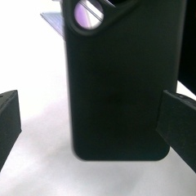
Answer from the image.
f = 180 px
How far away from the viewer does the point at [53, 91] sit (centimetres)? 23.4 cm
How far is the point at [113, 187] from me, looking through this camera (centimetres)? 19.6 cm
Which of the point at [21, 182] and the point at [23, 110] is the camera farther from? The point at [23, 110]
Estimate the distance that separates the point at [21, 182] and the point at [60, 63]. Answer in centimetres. 18.5 cm
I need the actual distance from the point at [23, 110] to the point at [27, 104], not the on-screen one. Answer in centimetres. 1.1 cm
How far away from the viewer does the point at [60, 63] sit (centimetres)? 27.8 cm
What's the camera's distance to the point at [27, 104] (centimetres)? 19.9 cm
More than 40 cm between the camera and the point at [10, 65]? Nope
